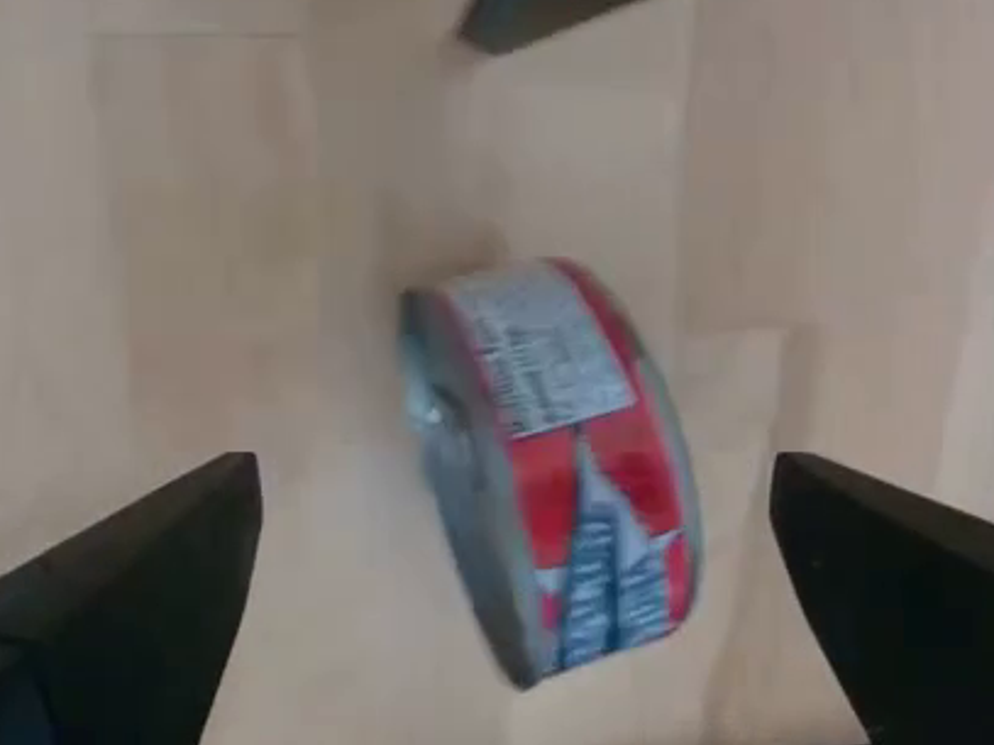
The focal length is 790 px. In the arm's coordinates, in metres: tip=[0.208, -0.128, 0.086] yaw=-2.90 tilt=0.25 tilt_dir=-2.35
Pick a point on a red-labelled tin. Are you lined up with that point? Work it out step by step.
Red-labelled tin: pixel (540, 409)
Spot straight below the gripper: (400, 338)
Error right in the picture: about 0.010 m
Error up in the picture: about 0.004 m
Picture right, in the arm's axes = (cos(yaw), sin(yaw)) = (cos(-2.90), sin(-2.90)) = (-0.971, -0.239)
Picture up, in the arm's axes = (-sin(yaw), cos(yaw)) = (0.239, -0.971)
Move = error right * picture right + error up * picture up = 0.010 * (-0.971, -0.239) + 0.004 * (0.239, -0.971) = (-0.009, -0.006) m
Goal = tip + move = (0.208, -0.128) + (-0.009, -0.006) = (0.199, -0.134) m
Distance to move = sqrt((-0.009)^2 + (-0.006)^2) = 0.011 m
Lined up (within 0.02 m)? 0.011 < 0.02, so yes
